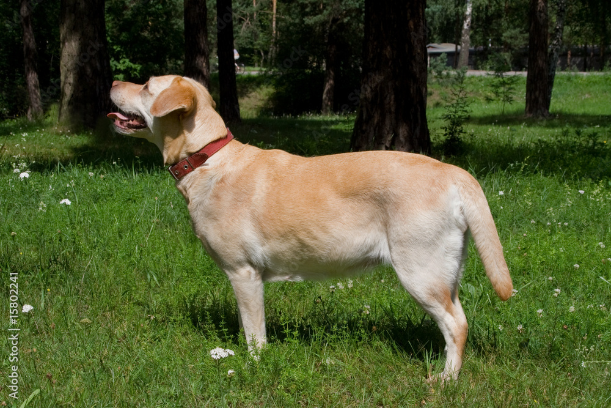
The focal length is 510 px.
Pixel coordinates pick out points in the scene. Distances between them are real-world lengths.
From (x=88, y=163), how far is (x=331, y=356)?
579 cm

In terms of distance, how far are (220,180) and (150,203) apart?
2728mm

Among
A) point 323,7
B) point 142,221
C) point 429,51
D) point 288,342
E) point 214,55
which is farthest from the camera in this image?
point 429,51

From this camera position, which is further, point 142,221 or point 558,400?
point 142,221

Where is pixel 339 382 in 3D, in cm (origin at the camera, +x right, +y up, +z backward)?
(21, -110, -313)

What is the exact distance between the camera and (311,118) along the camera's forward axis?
758 inches

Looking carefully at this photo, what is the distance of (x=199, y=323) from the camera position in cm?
374

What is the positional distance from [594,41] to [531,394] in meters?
49.8

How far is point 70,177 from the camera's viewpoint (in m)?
6.46

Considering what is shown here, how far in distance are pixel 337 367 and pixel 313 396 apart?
364 mm

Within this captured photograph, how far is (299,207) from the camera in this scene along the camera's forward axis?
3121 mm

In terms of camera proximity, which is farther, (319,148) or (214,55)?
(214,55)

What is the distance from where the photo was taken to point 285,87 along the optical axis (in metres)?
30.9

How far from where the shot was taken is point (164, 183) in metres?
6.44

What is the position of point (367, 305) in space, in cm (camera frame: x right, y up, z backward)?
(50, -82, -408)

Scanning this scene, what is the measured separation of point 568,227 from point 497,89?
18.4 m

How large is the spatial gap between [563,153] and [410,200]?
6334 mm

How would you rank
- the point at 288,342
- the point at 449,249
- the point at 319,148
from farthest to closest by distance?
the point at 319,148 > the point at 288,342 > the point at 449,249

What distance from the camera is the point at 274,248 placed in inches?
127

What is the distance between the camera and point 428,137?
771cm

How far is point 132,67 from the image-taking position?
2562 centimetres

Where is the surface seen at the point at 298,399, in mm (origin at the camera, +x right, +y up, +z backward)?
(-41, -1144, -2969)

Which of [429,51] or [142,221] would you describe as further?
[429,51]
